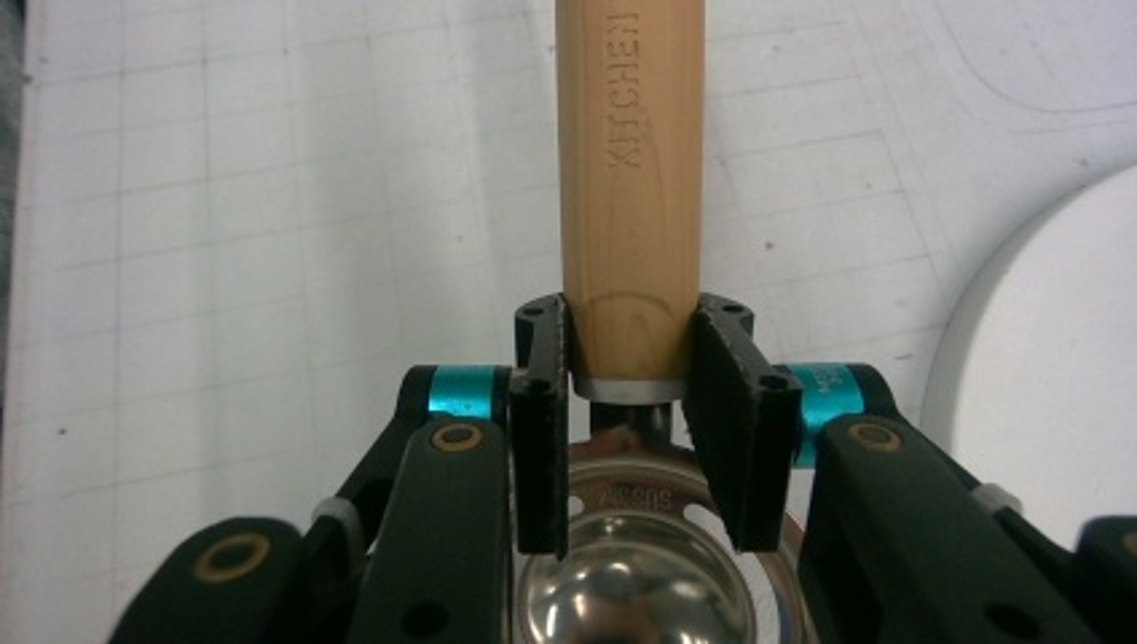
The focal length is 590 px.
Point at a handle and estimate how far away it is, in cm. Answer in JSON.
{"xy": [628, 41], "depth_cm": 8.9}
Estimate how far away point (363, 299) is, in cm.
14.7
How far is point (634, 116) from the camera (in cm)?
9.0
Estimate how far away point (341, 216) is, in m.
0.155
